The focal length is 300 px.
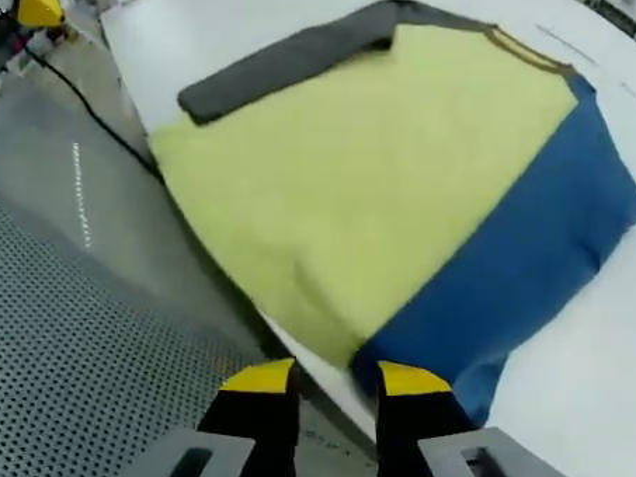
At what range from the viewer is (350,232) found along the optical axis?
0.570 feet

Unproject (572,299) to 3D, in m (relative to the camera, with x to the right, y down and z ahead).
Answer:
(0.159, 0.040, 0.134)

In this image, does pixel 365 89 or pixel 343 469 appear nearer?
pixel 343 469

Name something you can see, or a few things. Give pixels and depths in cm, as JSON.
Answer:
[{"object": "blue sleeve", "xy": [531, 247], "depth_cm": 14.2}]

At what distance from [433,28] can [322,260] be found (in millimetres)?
326

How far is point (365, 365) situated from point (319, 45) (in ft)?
0.994

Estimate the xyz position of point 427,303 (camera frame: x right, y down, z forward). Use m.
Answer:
(0.053, 0.032, 0.135)

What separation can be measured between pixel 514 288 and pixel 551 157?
0.130 meters

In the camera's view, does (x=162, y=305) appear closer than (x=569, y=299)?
No

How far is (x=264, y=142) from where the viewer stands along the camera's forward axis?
0.218 meters

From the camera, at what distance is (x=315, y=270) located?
0.545ft

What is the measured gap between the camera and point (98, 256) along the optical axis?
0.201 meters

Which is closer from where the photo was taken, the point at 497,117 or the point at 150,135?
the point at 497,117

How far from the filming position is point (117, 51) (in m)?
0.431

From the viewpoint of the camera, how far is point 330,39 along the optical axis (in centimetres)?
27.1

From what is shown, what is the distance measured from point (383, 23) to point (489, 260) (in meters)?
0.293

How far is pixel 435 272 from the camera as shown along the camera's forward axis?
0.506 feet

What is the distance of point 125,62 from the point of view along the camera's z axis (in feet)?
1.238
